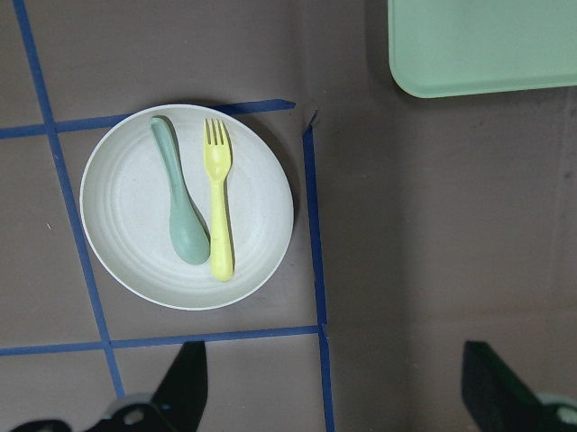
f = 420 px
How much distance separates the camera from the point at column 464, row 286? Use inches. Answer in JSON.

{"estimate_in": 17.5}

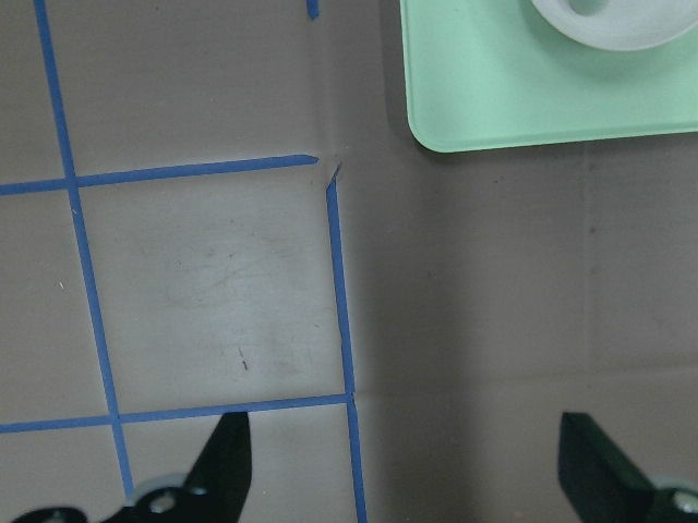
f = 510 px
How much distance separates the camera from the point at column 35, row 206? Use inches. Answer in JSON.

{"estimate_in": 19.0}

